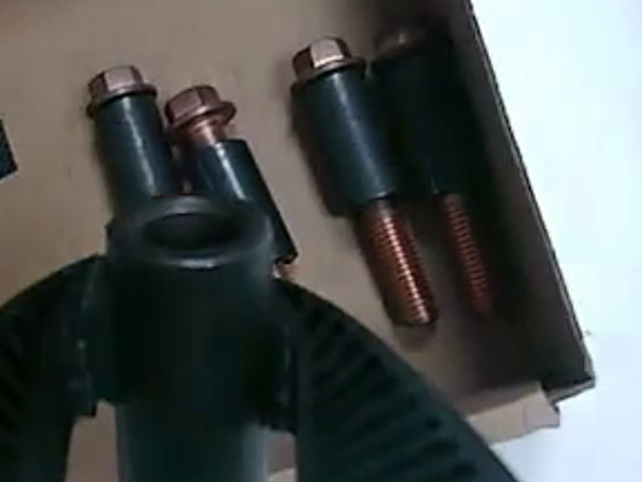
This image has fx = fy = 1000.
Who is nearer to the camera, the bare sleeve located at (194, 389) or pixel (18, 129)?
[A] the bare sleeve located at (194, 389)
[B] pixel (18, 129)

A

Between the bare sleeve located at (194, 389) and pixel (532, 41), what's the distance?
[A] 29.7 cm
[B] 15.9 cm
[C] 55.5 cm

B

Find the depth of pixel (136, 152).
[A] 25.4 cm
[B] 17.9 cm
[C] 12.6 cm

A

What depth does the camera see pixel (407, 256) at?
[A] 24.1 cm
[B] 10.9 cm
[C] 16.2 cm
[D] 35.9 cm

A

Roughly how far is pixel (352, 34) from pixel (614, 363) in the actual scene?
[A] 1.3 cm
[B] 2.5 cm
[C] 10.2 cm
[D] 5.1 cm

C

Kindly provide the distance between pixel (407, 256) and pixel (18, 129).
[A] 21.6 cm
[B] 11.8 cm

B

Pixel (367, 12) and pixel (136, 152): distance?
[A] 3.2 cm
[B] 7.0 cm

B

